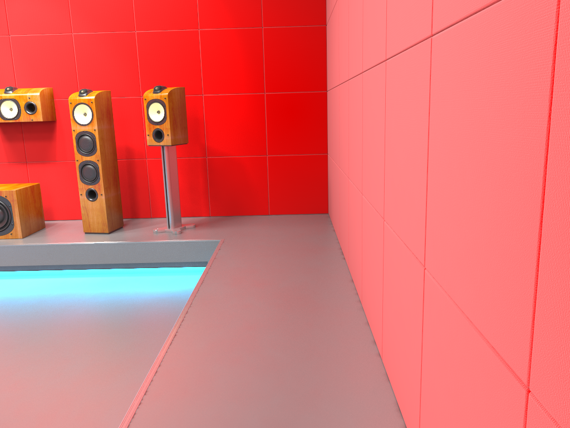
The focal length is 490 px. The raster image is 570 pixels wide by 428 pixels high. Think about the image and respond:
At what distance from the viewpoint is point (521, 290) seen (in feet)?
2.11

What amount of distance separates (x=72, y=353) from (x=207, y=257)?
48.0 inches

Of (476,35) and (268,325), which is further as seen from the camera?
(268,325)

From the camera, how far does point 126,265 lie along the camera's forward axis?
144 inches

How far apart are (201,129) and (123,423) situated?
293cm

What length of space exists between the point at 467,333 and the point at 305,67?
132 inches

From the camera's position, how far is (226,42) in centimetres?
388

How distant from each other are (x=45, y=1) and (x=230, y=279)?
2.83 metres

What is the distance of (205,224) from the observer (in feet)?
12.7

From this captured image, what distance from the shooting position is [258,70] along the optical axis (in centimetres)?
393

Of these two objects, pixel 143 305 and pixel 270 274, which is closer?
pixel 270 274

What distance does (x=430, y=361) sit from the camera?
109 centimetres

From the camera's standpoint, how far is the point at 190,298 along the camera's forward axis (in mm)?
2336

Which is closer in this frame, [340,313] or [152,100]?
[340,313]

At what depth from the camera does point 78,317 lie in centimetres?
278

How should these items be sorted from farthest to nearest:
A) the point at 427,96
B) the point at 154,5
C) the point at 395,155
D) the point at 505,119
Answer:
the point at 154,5 → the point at 395,155 → the point at 427,96 → the point at 505,119

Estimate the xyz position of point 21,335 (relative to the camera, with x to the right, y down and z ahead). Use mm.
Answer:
(-1371, 634, 2573)

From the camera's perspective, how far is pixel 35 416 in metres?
1.87

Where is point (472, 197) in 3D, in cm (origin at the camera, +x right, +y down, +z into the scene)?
(31, -3, 81)

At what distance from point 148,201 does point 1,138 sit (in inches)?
50.9

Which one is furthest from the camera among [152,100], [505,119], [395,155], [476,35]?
[152,100]

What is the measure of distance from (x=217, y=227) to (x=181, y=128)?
0.78 metres

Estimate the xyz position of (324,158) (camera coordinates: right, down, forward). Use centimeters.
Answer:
(32, -46, 406)
